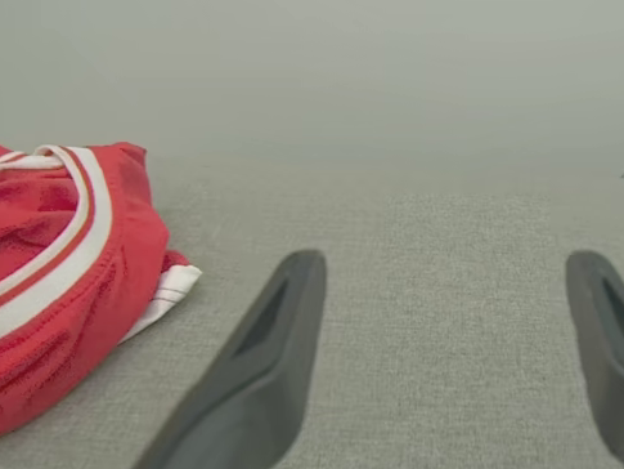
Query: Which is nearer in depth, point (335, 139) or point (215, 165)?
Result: point (215, 165)
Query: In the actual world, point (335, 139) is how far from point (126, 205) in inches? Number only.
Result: 19.0
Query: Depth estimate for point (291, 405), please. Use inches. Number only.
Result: 3.4
